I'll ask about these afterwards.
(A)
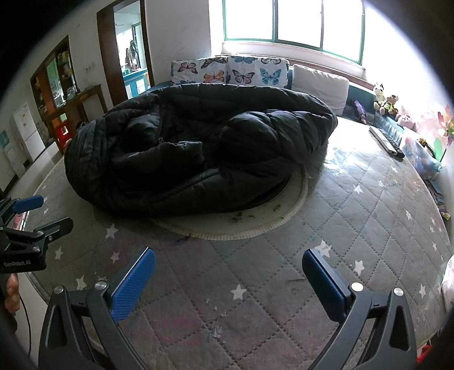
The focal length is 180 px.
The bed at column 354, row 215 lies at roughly 21.4 centimetres from the camera.
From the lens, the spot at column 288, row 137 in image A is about 19.4 centimetres away.
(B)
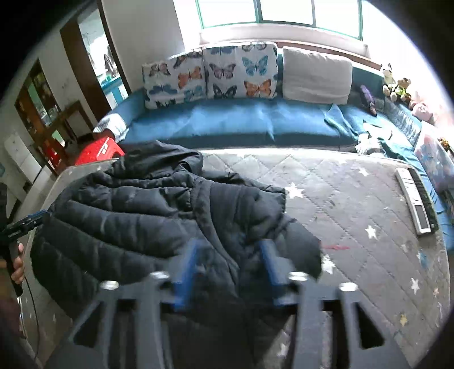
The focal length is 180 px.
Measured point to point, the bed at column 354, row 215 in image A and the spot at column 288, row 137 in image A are 15.7 centimetres apart.
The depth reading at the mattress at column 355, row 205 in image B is 21.7 centimetres.
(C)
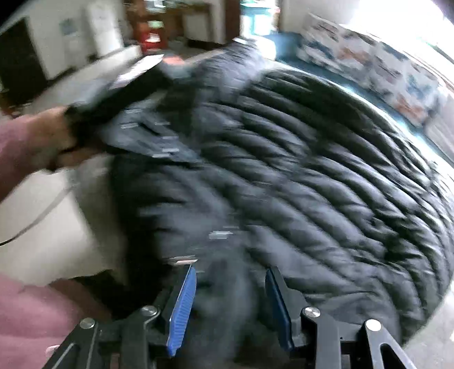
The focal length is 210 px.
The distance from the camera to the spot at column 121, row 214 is 23.8 centimetres.
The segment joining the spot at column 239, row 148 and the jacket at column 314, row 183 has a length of 10.6 centimetres.
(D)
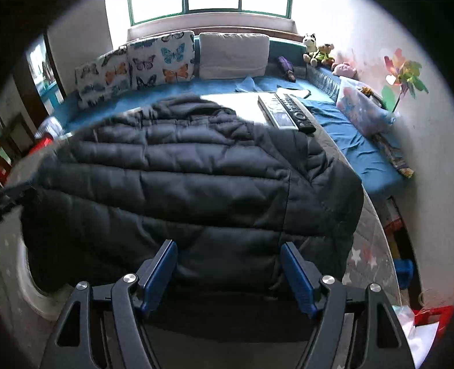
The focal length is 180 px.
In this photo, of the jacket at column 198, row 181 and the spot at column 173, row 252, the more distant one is the jacket at column 198, row 181.
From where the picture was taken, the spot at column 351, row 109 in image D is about 81.1 centimetres away.
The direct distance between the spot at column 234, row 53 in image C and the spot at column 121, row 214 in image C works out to 46.2 centimetres.
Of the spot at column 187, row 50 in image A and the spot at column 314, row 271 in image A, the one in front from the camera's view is the spot at column 314, row 271 in image A.
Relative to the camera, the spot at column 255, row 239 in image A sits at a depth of 20.2 centimetres.
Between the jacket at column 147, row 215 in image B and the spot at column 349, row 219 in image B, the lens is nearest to the jacket at column 147, row 215 in image B.
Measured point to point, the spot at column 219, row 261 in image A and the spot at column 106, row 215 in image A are 19.1 centimetres apart.
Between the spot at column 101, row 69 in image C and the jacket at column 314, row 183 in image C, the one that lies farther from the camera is the spot at column 101, row 69 in image C.
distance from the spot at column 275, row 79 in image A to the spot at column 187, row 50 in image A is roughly 103.6 centimetres
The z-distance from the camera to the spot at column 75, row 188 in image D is 13.7 centimetres.
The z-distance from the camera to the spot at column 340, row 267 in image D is 10.7 centimetres.
